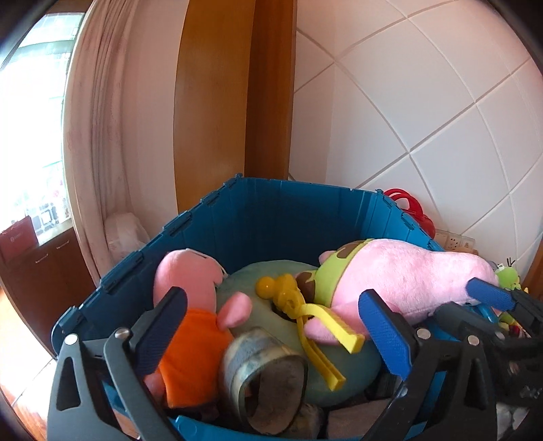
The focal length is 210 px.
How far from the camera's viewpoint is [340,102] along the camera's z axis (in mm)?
593

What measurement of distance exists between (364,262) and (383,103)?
64.1cm

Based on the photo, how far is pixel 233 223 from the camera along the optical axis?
48.8 centimetres

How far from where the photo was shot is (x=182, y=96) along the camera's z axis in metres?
0.580

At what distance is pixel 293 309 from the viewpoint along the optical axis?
0.724ft

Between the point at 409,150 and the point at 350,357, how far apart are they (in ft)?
2.311

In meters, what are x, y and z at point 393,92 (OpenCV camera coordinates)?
(0.426, -0.477, 0.511)

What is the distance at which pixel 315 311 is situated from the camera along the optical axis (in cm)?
18.4

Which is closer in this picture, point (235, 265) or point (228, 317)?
point (228, 317)

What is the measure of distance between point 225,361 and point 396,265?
7.24 inches

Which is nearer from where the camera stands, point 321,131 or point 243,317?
point 243,317

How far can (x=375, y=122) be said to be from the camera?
0.583 meters

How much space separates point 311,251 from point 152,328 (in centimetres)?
58.4

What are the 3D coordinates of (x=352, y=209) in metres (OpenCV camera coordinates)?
(0.234, -0.059, 0.561)

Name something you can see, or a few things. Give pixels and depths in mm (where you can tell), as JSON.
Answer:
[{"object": "grey roll", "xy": [268, 366]}, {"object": "orange dress", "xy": [190, 315]}, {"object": "blue bin", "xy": [271, 210], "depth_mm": 597}, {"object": "green cushion", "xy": [268, 271]}, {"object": "big pink plush", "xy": [407, 274], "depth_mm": 172}]

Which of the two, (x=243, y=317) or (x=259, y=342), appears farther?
(x=243, y=317)

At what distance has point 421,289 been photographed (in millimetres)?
160

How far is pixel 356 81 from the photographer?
21.25 inches
